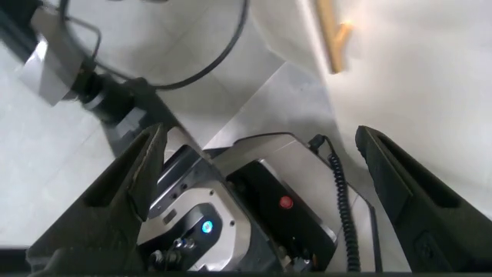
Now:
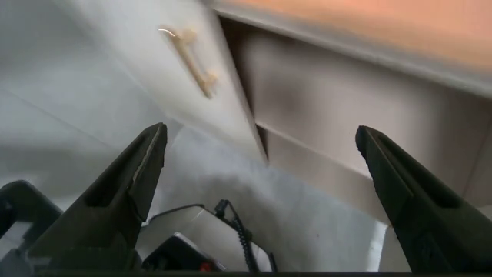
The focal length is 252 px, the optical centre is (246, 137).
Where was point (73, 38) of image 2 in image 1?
out of view
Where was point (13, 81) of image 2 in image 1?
out of view
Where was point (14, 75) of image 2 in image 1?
out of view
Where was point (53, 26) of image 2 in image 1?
out of view
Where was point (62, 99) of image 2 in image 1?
out of view
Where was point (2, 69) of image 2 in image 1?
out of view
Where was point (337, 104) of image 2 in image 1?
out of view
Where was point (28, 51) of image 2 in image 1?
out of view
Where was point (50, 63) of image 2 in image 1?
out of view
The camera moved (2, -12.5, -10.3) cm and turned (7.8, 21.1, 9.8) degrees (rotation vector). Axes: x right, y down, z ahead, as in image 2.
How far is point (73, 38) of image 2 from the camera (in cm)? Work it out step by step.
Same point in image 1: out of view, so can't triangulate
Depth by eye ~ 53.7 cm
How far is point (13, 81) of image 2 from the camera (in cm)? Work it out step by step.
Same point in image 1: out of view, so can't triangulate
Depth by eye ~ 49.3 cm
